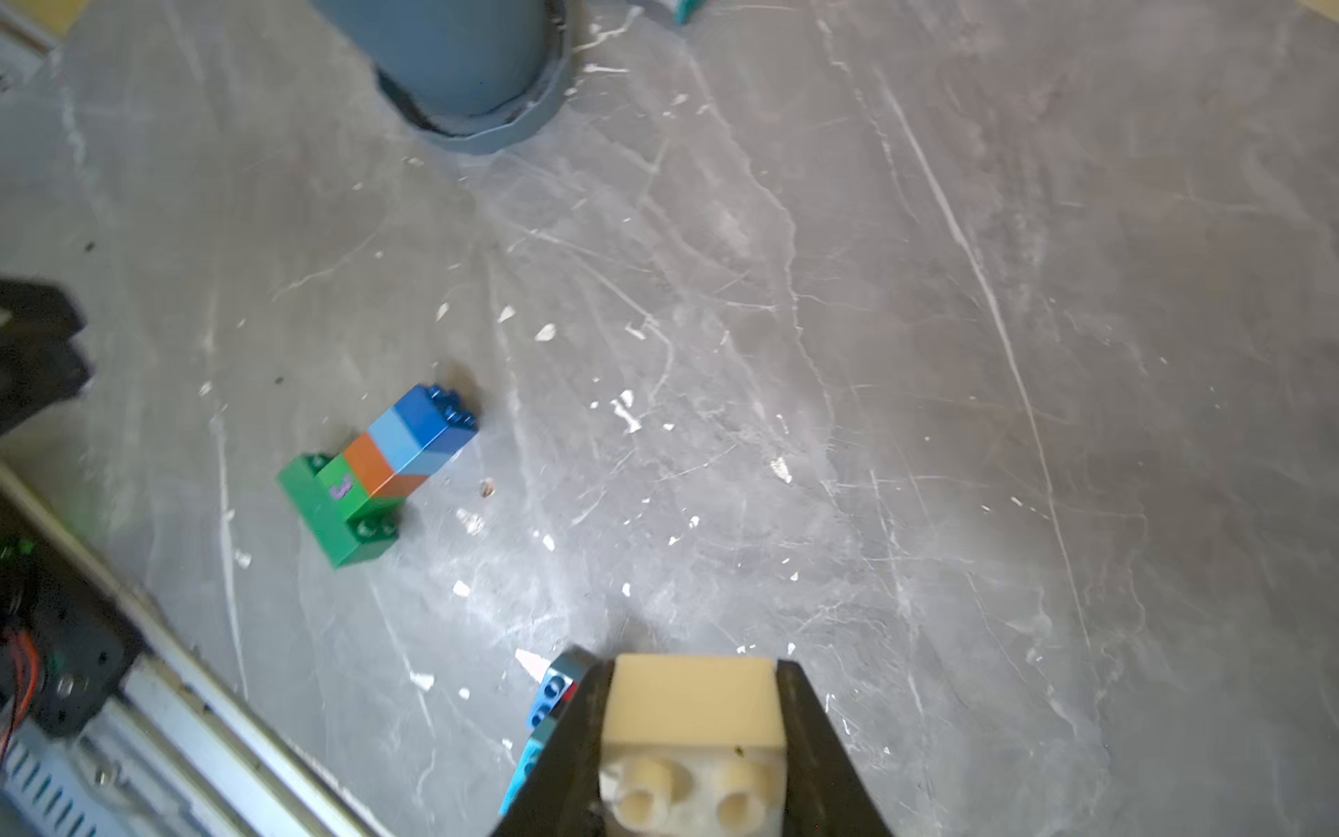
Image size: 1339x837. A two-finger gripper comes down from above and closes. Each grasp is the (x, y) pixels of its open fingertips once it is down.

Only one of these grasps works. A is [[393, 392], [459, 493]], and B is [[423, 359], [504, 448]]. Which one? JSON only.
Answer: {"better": "A", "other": "off_balance"}

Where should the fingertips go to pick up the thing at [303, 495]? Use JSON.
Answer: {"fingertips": [[375, 406], [451, 503]]}

